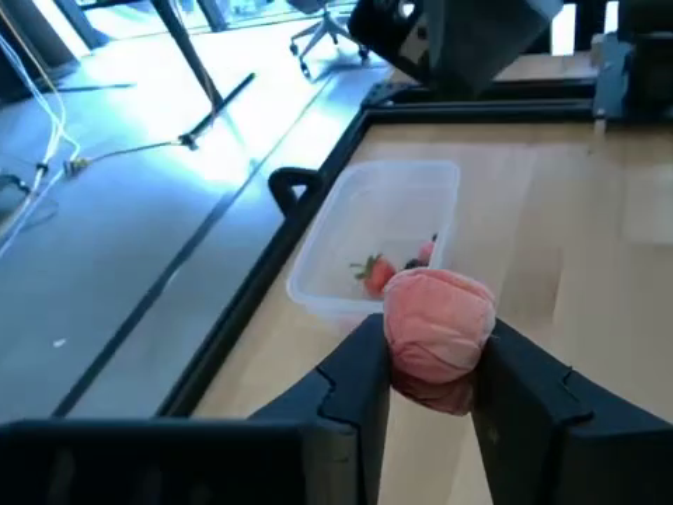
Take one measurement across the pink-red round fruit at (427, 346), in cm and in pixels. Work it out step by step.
Physical span ≈ 2.8 cm
Endpoints: (413, 400), (448, 271)
Apparent span = √((448 - 413)² + (400 - 271)²) = 134 px
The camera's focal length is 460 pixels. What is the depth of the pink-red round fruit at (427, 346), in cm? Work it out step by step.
Distance from the camera = focal length · physical span / apparent span = 460 · 2.8 / 134 = 9.6 cm
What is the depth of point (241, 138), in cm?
243.2
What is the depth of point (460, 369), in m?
0.092
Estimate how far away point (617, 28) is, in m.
0.471
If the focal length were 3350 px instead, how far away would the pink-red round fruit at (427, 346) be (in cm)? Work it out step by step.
Distance from the camera = focal length · physical span / apparent span = 3350 · 2.8 / 134 = 70.0 cm
